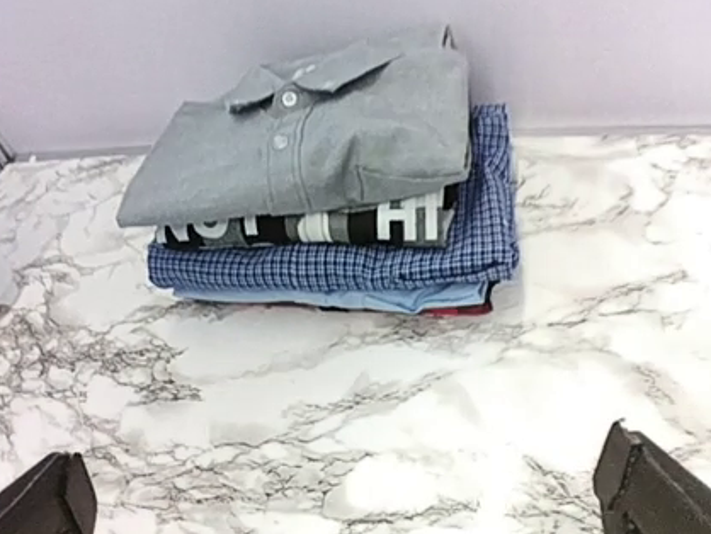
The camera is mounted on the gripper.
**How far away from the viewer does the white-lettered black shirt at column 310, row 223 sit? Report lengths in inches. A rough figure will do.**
16 in

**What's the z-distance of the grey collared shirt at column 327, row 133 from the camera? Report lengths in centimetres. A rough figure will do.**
41 cm

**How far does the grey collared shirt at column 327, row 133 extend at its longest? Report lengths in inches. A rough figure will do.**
11 in

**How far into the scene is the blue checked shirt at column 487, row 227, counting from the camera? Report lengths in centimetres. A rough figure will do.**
41 cm

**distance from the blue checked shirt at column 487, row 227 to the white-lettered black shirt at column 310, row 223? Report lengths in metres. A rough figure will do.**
0.13 m

